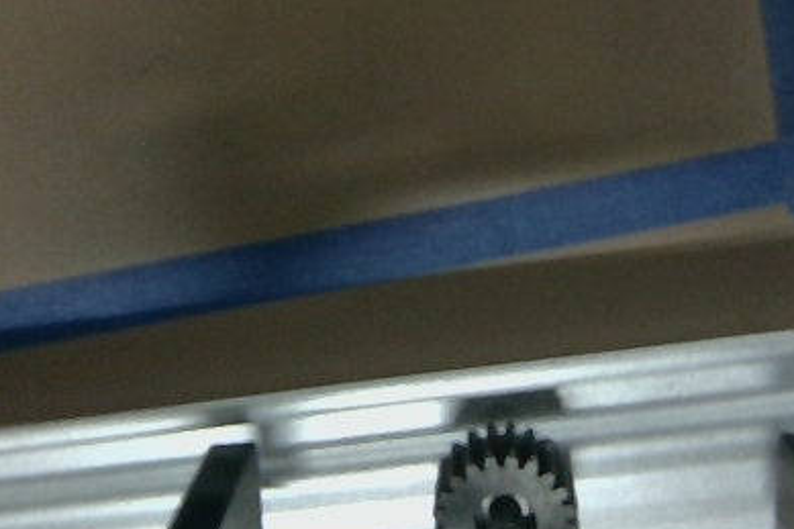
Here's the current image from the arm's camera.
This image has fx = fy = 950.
**Give me the depth of the bearing gear near x=505, y=495. Measure in cm. Digits only.**
14.4

**How far apart sideways are the gripper tips and the bearing gear near x=505, y=495, and in what direction? Measure in cm. Digits only. Use signs: + is right.**
-0.2

